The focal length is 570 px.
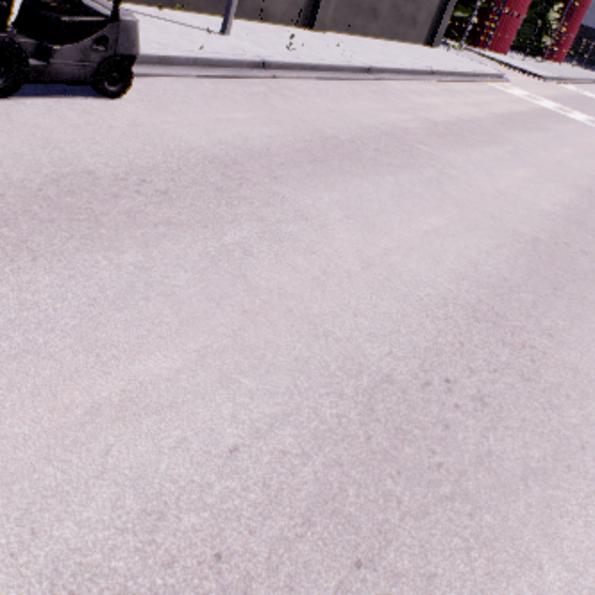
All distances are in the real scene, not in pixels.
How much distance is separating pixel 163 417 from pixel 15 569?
1101mm

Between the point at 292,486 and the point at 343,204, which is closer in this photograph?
the point at 292,486

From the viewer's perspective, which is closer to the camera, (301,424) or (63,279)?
(301,424)

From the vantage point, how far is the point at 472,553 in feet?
11.3

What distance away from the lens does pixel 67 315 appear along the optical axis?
407 cm

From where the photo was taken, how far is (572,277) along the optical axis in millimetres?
7458

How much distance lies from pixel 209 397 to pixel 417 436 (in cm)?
146

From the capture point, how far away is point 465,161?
36.1 feet

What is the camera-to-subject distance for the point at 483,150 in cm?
1227

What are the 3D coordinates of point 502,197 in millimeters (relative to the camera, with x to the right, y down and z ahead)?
(3563, -1758, 9654)

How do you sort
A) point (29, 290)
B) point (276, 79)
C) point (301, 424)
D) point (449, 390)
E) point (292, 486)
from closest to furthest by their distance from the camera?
point (292, 486)
point (301, 424)
point (29, 290)
point (449, 390)
point (276, 79)

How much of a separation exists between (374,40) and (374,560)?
912 inches

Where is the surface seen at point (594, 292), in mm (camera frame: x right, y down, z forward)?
(3801, -97, 7261)

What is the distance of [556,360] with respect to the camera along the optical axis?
5.54 meters

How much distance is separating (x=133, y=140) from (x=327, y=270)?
3.18 meters

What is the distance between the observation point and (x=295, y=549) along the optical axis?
10.3ft

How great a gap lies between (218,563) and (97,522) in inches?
24.4

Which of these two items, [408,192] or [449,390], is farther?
[408,192]

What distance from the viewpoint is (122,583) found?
9.03ft

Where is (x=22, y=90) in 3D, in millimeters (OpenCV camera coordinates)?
(-3601, -2739, 7308)

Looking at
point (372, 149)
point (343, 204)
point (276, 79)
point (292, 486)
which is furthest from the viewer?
point (276, 79)

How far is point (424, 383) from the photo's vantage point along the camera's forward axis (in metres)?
4.62

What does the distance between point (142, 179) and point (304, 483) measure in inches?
156
